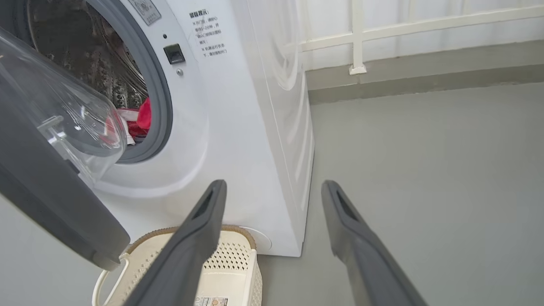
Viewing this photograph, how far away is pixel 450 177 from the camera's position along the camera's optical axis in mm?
593

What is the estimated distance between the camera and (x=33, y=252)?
73.6cm

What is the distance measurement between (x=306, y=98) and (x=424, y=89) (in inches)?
21.90

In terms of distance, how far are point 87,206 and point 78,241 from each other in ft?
0.094

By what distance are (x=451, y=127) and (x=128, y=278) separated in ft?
3.050

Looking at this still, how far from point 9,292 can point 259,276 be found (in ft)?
2.566

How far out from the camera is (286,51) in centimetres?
44.7

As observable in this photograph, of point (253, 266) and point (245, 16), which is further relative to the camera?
point (253, 266)

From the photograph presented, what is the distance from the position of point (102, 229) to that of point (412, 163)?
2.294 feet

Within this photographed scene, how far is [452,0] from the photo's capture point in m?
0.855

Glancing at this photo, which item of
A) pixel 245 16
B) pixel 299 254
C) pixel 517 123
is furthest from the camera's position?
pixel 517 123

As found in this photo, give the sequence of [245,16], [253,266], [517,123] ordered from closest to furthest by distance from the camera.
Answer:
[245,16] → [253,266] → [517,123]

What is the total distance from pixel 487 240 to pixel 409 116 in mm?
466

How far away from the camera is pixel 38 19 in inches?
16.00

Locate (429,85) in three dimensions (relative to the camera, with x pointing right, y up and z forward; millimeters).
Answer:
(588, 252, 893)

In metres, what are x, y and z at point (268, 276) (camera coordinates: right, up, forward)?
(-0.008, -0.262, 0.509)

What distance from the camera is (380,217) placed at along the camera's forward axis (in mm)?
557

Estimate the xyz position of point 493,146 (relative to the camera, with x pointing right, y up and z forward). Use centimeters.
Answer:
(58.7, 1.6, 63.2)

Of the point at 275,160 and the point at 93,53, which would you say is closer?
the point at 275,160

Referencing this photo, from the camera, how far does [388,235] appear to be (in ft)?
1.702

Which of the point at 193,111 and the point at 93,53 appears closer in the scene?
the point at 193,111

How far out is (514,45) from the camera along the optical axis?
89.5 cm

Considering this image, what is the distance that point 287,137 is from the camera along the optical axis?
1.387 feet
